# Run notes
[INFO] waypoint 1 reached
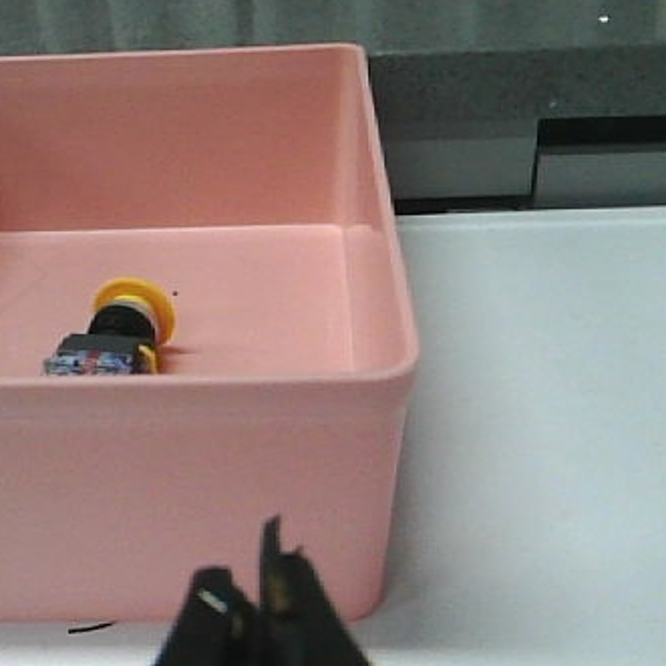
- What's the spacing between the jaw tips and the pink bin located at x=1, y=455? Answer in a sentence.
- The separation between the fingertips and the pink bin located at x=1, y=455 measures 17.8 cm.
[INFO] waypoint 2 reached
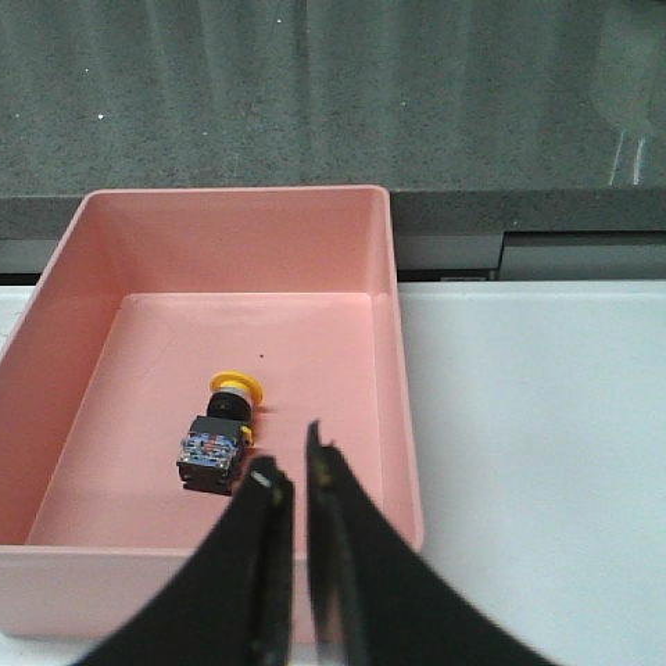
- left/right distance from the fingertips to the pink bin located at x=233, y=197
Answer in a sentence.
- Relative to the jaws, the side-to-side position of the pink bin located at x=233, y=197 is 4.6 cm to the left.
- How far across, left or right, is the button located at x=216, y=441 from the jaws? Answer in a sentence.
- Centering the tool tip on the button located at x=216, y=441 calls for a sideways translation of 4.8 cm to the left.
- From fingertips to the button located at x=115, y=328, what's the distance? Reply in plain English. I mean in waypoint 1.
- Straight-line range from the fingertips to the button located at x=115, y=328: 31.6 cm.
